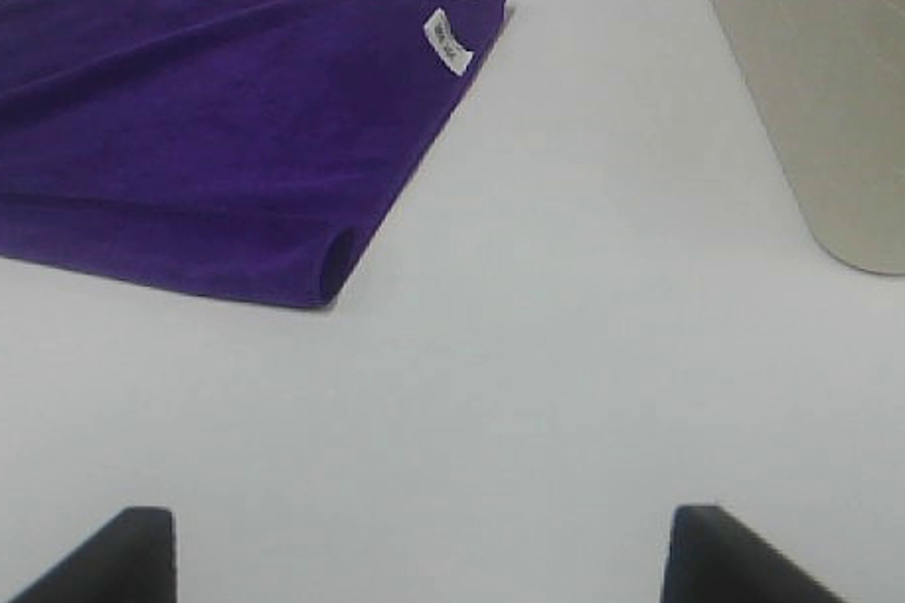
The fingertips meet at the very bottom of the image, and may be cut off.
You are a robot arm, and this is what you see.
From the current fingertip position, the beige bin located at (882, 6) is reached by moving 180 millimetres to the right, 48 millimetres up and 287 millimetres forward.
